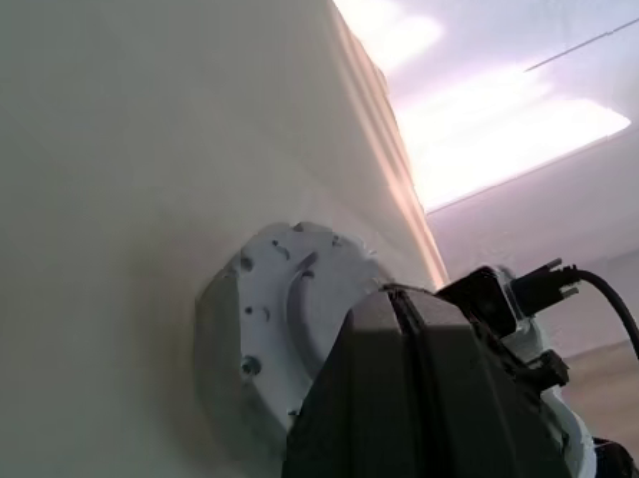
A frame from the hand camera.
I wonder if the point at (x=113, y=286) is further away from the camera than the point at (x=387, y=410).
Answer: yes
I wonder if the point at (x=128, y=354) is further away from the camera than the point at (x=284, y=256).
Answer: no
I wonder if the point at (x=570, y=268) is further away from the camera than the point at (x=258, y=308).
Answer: yes
